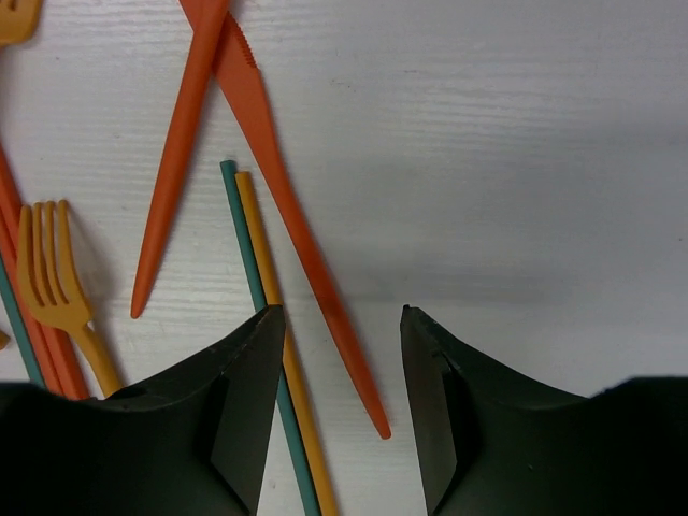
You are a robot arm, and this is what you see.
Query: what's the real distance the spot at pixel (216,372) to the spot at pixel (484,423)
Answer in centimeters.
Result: 5.3 centimetres.
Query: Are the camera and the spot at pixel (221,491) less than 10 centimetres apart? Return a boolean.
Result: True
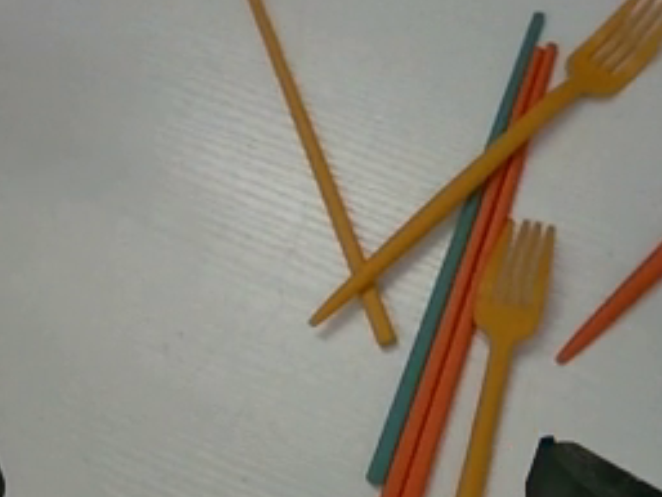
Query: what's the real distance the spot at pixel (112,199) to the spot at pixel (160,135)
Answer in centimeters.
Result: 3.3 centimetres.
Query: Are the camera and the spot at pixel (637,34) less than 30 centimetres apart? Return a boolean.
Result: False
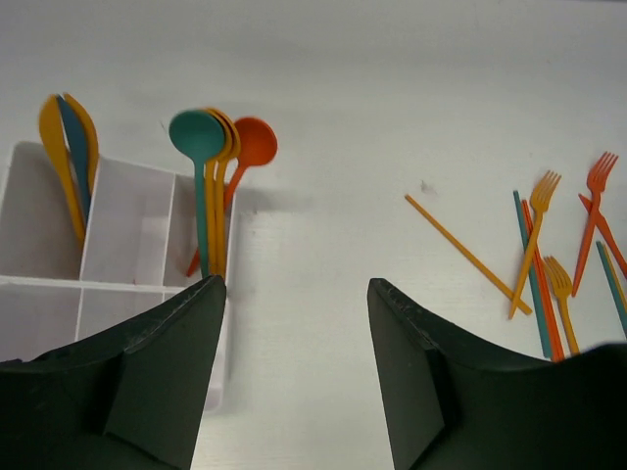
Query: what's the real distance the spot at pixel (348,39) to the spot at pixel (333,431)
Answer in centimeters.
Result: 43.1 centimetres.
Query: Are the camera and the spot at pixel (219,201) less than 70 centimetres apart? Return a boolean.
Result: True
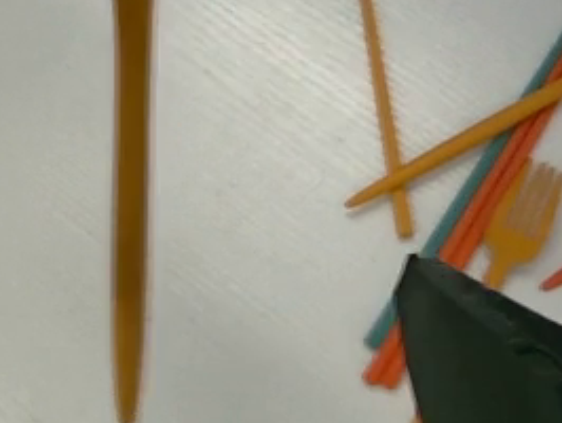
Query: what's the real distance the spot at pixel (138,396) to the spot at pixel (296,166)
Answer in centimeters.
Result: 12.9 centimetres.
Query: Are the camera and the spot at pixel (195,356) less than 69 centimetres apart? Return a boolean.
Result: True
